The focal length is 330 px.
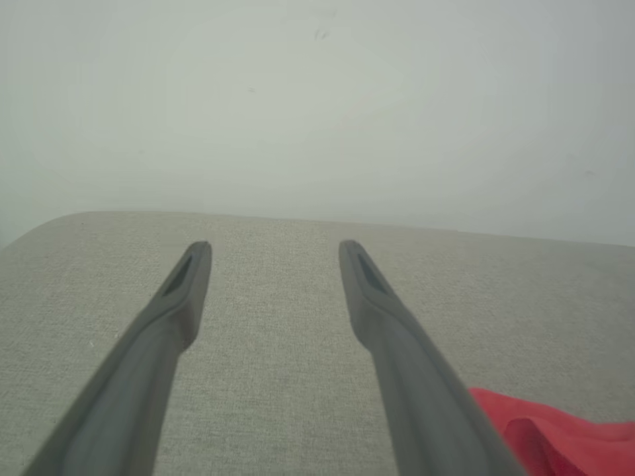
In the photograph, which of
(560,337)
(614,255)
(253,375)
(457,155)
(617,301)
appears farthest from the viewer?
(457,155)

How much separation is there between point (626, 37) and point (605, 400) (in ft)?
1.933

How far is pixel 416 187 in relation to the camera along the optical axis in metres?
0.633

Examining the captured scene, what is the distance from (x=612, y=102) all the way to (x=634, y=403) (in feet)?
1.808

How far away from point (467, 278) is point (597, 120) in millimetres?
465

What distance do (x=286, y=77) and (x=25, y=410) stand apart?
0.527 meters

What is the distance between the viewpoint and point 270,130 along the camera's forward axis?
1.859ft

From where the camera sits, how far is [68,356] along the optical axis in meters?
0.231

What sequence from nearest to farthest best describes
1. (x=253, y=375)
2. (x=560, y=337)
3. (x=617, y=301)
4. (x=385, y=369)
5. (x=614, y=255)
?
(x=385, y=369) → (x=253, y=375) → (x=560, y=337) → (x=617, y=301) → (x=614, y=255)

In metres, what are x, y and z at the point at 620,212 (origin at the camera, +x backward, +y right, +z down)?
(-0.684, 0.612, -0.052)

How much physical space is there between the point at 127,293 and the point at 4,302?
0.117 metres

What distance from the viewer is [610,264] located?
0.447m

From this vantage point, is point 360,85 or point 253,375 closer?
point 253,375

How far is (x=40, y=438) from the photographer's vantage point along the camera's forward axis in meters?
0.180

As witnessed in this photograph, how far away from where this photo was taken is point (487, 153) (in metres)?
0.607

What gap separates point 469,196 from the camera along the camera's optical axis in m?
0.649

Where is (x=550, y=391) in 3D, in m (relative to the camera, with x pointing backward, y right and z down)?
(-0.259, 0.176, 0.117)

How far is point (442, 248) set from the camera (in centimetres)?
43.3

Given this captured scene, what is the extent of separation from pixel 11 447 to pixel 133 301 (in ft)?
0.439

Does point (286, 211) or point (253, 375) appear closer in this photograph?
point (253, 375)

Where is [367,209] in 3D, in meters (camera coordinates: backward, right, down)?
(-0.652, 0.098, -0.058)

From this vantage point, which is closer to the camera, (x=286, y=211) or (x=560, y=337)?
(x=560, y=337)

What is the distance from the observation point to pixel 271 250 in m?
0.390
